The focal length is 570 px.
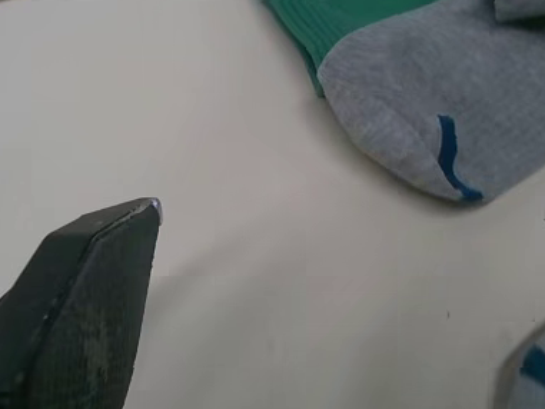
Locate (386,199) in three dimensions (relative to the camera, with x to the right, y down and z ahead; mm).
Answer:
(37, -2, 184)

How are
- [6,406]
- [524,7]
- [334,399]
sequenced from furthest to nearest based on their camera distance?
1. [524,7]
2. [334,399]
3. [6,406]

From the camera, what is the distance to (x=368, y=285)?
16.6 cm

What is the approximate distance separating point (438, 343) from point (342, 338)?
2.7cm

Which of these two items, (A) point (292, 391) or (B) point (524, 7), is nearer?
(A) point (292, 391)

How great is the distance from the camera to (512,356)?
0.155 meters

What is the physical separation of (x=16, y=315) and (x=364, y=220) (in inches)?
5.03

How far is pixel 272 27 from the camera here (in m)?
0.233

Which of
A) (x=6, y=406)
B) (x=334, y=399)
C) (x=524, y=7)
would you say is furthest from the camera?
(x=524, y=7)

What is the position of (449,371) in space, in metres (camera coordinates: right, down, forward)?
(0.048, 0.045, 0.153)

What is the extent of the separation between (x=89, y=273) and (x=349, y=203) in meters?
0.120

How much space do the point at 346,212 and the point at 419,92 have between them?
0.051 m

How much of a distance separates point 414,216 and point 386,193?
0.038 feet

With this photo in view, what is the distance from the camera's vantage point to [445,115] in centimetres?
19.0

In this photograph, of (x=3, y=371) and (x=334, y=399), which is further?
(x=334, y=399)

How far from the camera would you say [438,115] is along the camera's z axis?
190 millimetres

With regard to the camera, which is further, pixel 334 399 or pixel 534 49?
pixel 534 49

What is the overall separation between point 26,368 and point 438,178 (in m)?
0.142

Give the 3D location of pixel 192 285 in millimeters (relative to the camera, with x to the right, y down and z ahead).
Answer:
(-22, 22, 163)

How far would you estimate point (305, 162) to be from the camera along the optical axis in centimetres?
19.1

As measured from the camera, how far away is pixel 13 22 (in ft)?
0.741

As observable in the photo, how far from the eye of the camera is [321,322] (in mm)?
159

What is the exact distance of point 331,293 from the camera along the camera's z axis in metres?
0.164
